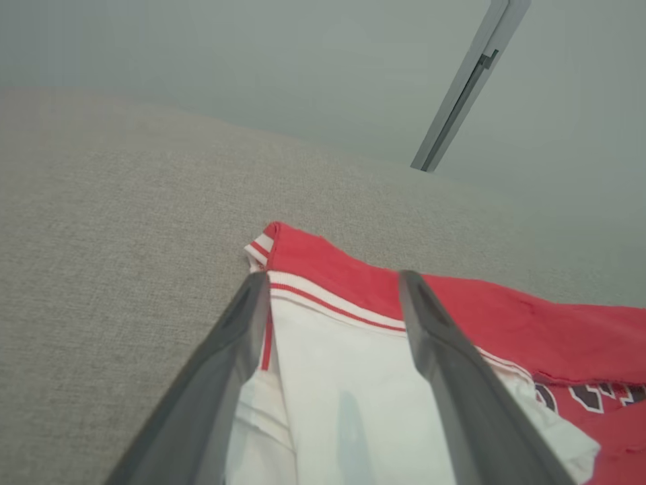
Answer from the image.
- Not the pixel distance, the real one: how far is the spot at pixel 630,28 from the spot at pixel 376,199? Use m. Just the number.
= 0.695
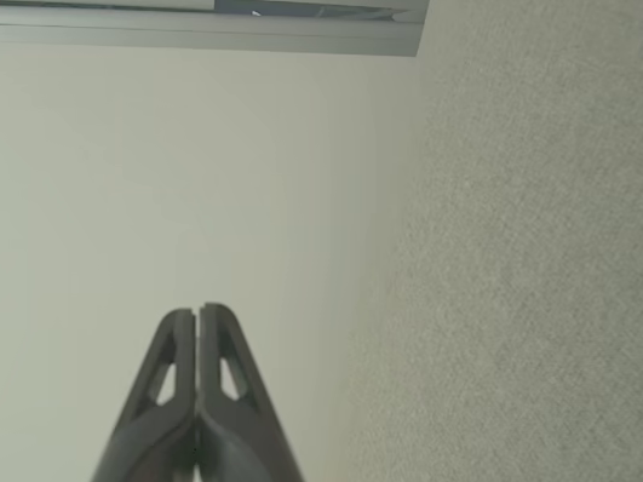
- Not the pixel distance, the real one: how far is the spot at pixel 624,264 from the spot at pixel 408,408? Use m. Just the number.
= 0.185
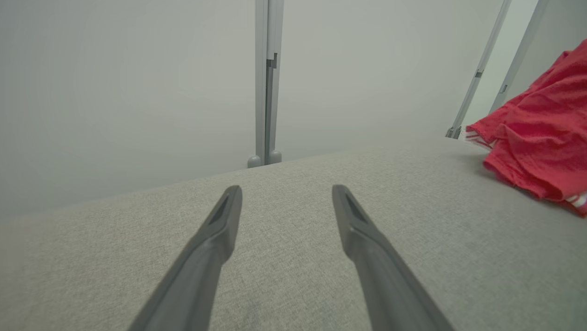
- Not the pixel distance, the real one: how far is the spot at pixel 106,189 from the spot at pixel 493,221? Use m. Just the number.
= 0.705
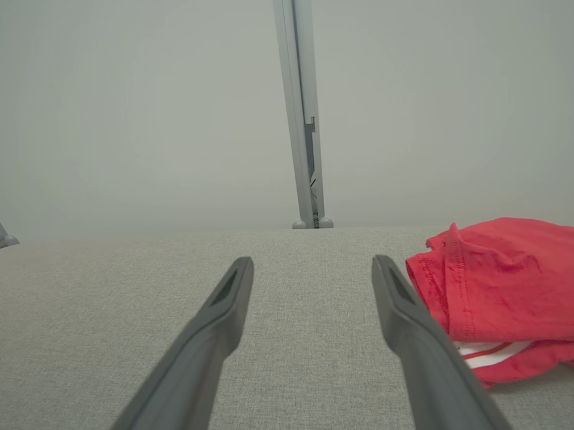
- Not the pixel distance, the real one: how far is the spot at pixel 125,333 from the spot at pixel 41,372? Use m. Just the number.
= 0.079
